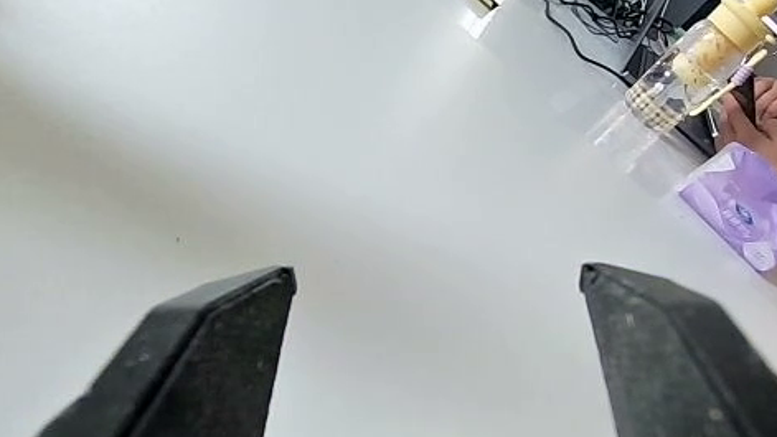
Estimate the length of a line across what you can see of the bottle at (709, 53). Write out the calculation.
True size ≈ 7.2 cm
Endpoints: (688, 31), (730, 76)
Size in the image = √((730 - 688)² + (76 - 31)²) = 62 px
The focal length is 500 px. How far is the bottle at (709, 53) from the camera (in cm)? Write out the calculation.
Depth = focal length × true size / size in the image = 500 × 7.2 / 62 = 58.1 cm
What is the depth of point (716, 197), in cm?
51.5
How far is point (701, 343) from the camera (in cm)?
6.4
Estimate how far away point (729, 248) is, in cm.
52.0
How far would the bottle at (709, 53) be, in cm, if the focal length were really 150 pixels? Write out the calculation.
Depth = focal length × true size / size in the image = 150 × 7.2 / 62 = 17.4 cm
